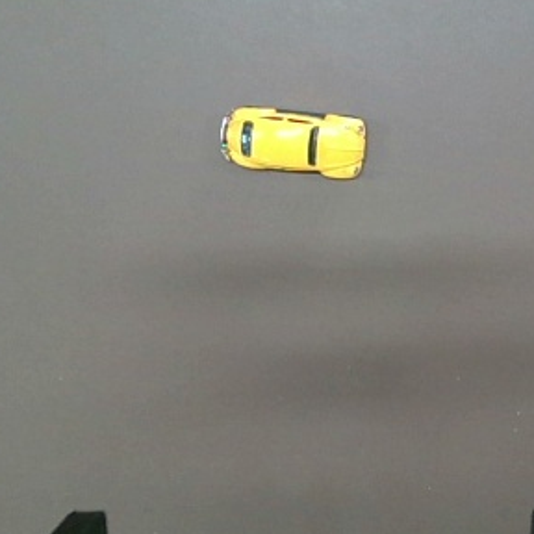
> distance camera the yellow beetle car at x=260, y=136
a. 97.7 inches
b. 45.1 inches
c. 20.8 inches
c
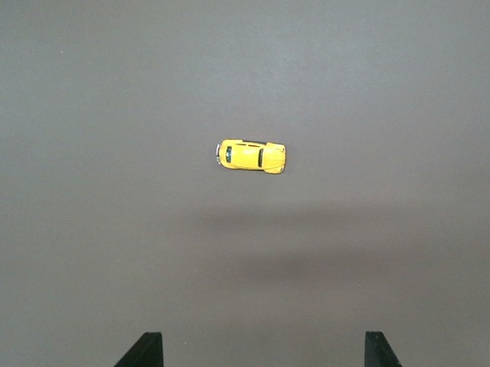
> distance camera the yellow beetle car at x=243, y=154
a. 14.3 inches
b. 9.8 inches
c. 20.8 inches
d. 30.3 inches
c
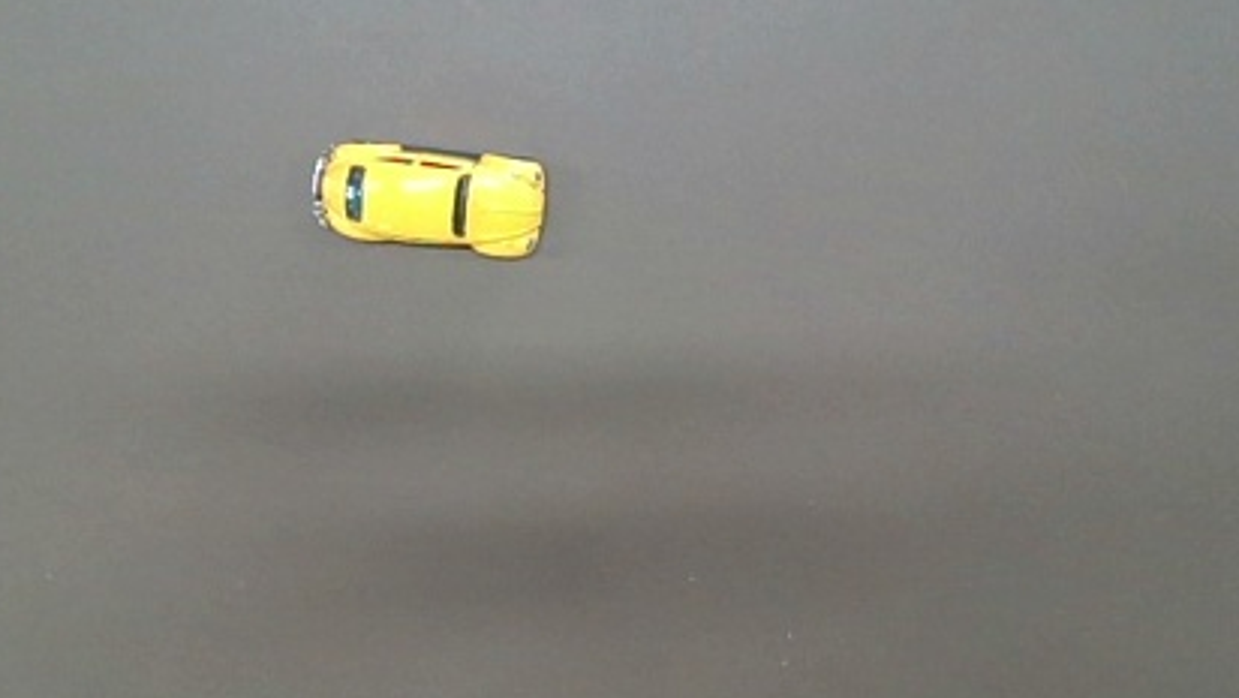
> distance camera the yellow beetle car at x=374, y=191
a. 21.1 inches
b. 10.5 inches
a
